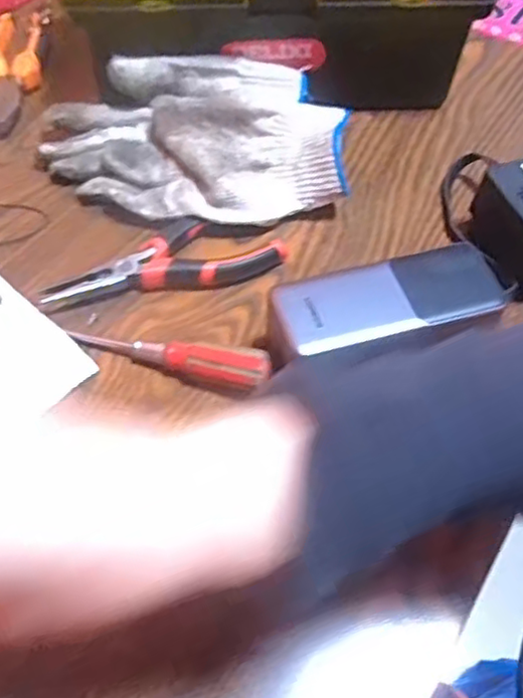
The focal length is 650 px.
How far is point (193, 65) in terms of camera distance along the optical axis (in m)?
0.482

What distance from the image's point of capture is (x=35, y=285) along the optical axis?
41.9 centimetres

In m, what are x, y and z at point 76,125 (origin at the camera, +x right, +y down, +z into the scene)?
(-0.134, -0.160, 0.483)

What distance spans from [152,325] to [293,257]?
10.6 cm

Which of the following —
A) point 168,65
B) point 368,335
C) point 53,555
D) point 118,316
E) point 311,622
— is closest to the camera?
point 53,555

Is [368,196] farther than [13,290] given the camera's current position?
Yes

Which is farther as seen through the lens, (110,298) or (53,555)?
(110,298)

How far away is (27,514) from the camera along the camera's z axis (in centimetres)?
18.5

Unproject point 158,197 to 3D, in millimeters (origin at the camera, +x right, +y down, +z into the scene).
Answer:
(-70, -101, 447)

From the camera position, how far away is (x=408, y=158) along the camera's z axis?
510mm

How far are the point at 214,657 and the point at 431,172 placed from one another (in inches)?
14.68

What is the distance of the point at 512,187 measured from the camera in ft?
1.390

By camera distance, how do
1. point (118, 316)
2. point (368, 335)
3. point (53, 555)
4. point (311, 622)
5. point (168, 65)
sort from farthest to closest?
1. point (168, 65)
2. point (118, 316)
3. point (368, 335)
4. point (311, 622)
5. point (53, 555)

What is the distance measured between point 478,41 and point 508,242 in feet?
0.829

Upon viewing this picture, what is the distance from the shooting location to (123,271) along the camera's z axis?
416 millimetres

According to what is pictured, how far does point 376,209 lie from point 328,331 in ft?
0.517

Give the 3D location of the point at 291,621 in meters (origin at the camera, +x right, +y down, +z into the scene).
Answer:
(0.014, 0.133, 0.310)

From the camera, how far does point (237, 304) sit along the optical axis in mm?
425

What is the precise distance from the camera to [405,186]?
493mm

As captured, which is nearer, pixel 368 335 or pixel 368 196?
pixel 368 335

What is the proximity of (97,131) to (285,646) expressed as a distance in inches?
14.58

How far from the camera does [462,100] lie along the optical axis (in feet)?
1.795

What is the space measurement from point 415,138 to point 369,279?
0.197m
